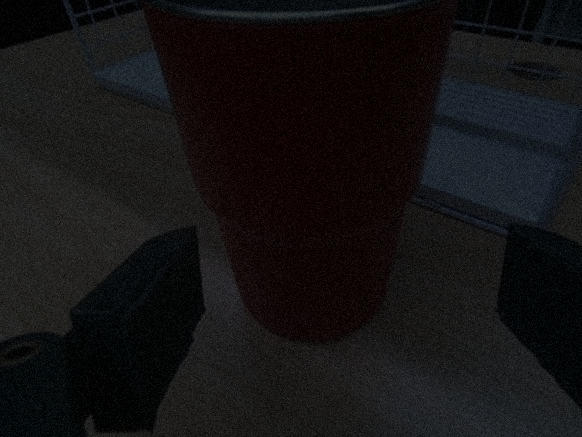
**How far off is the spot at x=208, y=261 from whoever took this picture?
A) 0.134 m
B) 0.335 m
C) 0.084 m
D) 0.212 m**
D

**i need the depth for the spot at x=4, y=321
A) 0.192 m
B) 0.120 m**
A

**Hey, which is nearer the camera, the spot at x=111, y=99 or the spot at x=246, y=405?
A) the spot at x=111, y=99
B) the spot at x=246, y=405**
B

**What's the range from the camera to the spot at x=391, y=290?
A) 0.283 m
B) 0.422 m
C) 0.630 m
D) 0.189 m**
D

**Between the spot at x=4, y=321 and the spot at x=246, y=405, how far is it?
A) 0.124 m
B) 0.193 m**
A

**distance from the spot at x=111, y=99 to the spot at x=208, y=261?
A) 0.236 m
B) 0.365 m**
A

